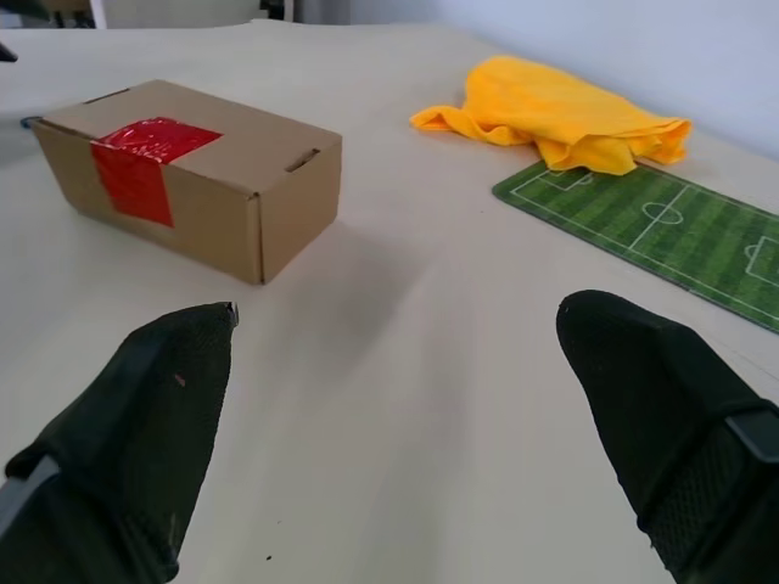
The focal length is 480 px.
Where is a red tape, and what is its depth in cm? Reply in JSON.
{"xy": [128, 157], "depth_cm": 25.2}
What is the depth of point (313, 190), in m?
0.283
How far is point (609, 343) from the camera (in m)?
0.083
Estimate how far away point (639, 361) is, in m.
0.074
